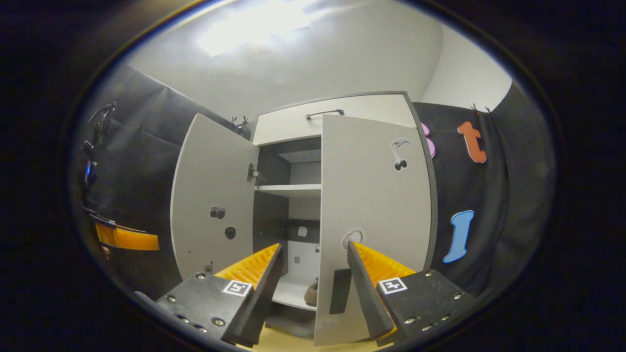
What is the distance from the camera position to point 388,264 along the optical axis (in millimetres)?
94

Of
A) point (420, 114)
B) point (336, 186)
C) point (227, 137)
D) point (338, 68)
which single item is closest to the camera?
point (336, 186)

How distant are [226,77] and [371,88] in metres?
1.58

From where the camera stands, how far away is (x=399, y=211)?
0.939 ft

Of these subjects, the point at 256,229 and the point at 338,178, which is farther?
the point at 256,229

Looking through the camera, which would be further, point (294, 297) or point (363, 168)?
point (294, 297)

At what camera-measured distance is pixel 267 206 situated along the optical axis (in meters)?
0.55

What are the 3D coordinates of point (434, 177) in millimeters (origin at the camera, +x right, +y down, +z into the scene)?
(282, -6, 294)

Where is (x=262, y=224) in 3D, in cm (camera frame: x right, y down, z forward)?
(-18.0, 17.9, 50.7)

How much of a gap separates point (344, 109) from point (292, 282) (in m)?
0.76

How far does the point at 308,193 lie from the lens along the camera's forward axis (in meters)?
0.53

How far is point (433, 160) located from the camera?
570mm

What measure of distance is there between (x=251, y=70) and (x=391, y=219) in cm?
167.6

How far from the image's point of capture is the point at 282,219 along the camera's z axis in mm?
652

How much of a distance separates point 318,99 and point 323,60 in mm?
1173

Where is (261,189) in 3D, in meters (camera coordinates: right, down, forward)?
(-0.173, 0.040, 0.496)

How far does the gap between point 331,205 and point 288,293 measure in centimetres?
48.1

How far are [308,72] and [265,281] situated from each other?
1749mm

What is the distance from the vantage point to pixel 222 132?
340mm

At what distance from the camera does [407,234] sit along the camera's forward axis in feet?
0.90

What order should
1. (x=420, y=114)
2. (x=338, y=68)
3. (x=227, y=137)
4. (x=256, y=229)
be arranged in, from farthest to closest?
(x=338, y=68) > (x=420, y=114) > (x=256, y=229) > (x=227, y=137)

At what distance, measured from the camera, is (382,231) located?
277 millimetres

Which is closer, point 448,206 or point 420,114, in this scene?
point 448,206
